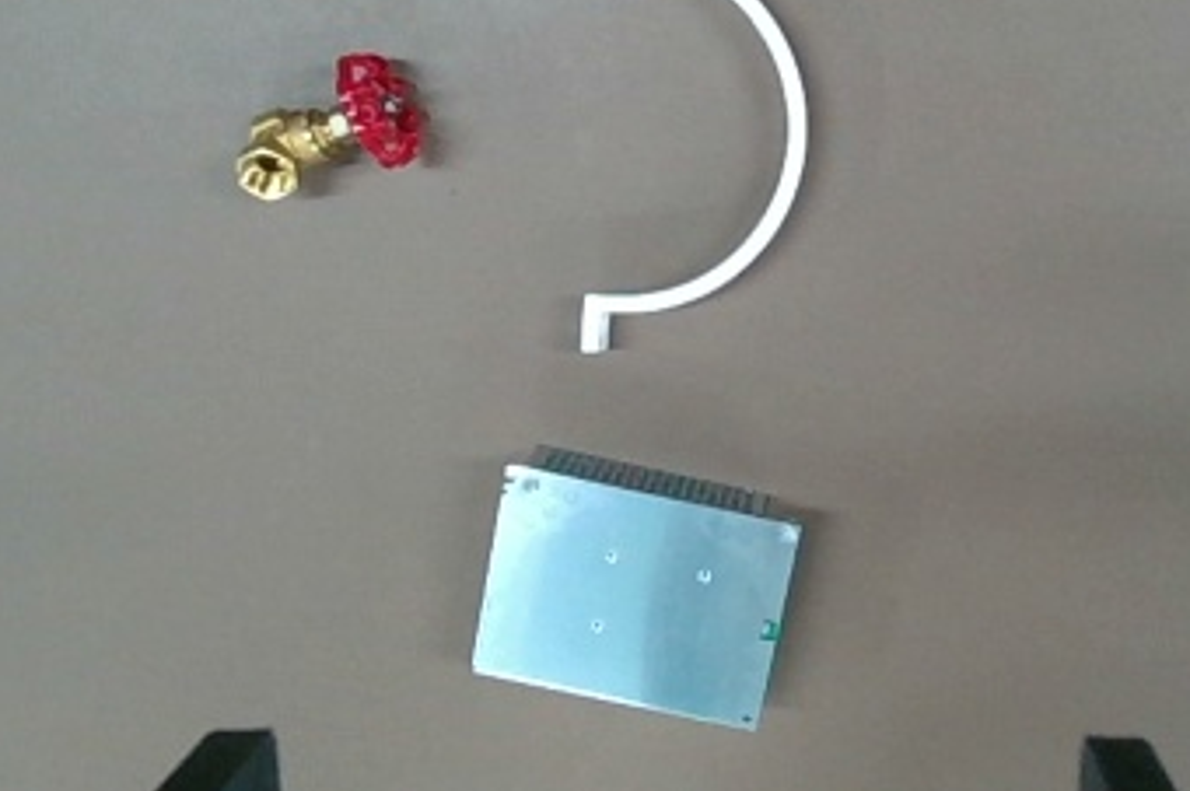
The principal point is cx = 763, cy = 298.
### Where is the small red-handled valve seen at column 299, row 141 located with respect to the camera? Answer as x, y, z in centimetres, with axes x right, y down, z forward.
(-19.8, -6.7, 57.9)

